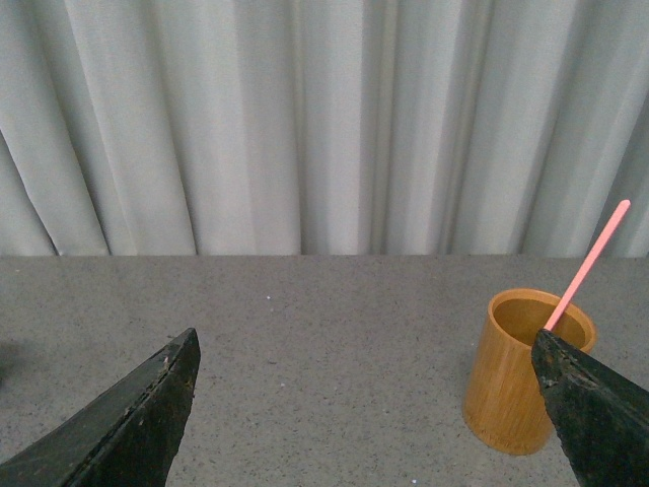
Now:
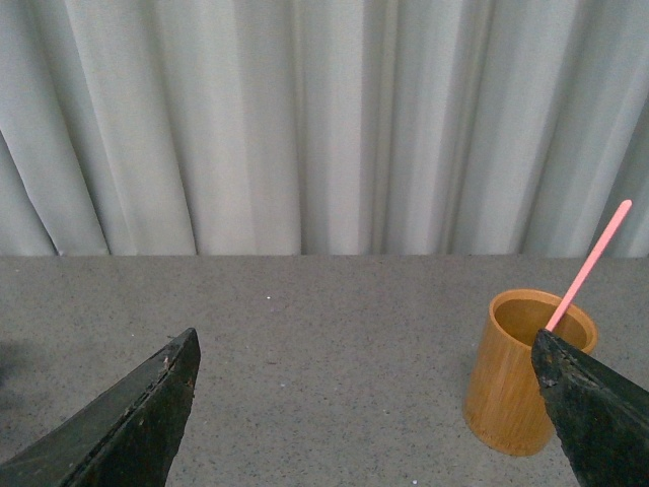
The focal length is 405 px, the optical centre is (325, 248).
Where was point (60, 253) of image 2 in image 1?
[60, 253]
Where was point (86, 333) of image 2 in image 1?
[86, 333]
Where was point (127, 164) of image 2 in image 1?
[127, 165]
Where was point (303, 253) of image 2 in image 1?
[303, 253]
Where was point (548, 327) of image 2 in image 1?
[547, 326]
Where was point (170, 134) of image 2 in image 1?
[170, 134]
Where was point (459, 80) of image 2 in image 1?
[459, 80]
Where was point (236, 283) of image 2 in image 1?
[236, 283]
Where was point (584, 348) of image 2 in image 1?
[583, 347]
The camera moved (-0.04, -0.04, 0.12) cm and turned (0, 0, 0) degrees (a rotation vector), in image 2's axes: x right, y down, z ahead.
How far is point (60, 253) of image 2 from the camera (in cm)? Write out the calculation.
Same point in image 1: (60, 253)
Lens distortion: small
Without the rotation = (60, 253) rotated by (0, 0, 0) degrees = (60, 253)
Disparity in x = 60 - 60 = 0 px, too small to triangulate
Estimated depth ≈ 65.0 cm
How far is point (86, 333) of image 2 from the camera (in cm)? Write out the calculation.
Same point in image 1: (86, 333)
Lens distortion: small
Without the rotation = (86, 333) rotated by (0, 0, 0) degrees = (86, 333)
Disparity in x = 86 - 86 = 0 px, too small to triangulate
Estimated depth ≈ 49.9 cm
